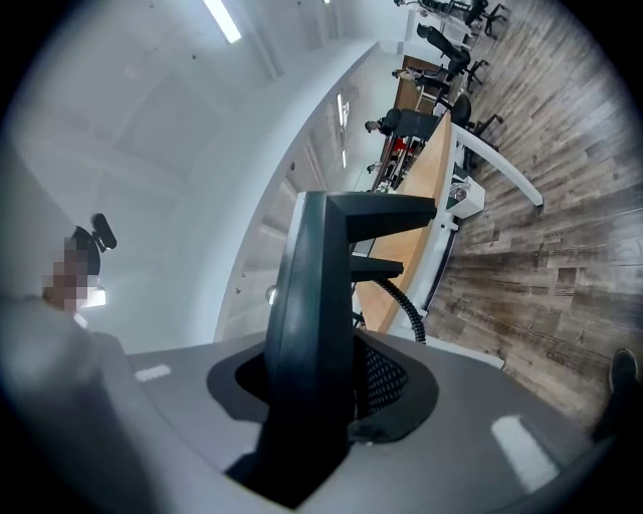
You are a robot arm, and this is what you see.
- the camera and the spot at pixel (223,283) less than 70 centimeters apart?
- no
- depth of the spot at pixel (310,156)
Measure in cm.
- 421.7 centimeters
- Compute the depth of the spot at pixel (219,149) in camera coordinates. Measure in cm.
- 156.4 centimeters
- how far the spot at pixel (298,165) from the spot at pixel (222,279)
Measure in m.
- 3.896 meters
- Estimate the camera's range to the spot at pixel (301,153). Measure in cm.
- 384.5 centimeters
